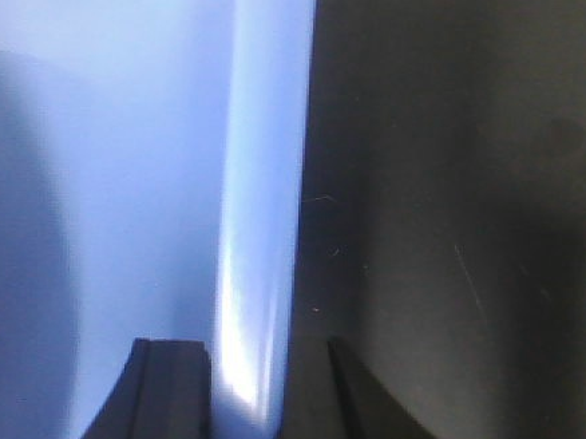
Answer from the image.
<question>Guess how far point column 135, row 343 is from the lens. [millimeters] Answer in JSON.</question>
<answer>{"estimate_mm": 105}</answer>
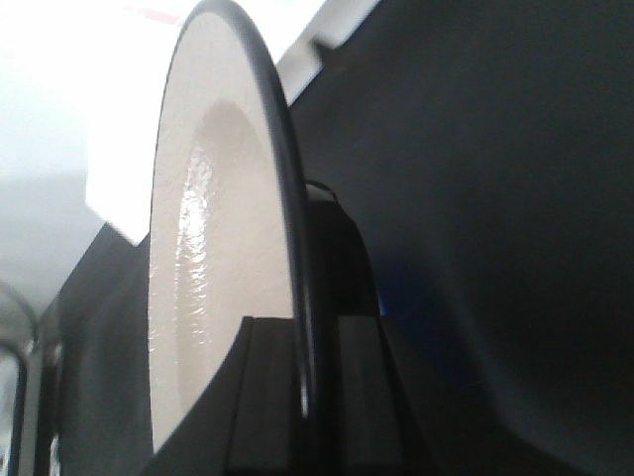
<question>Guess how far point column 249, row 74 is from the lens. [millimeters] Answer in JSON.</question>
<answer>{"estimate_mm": 129}</answer>
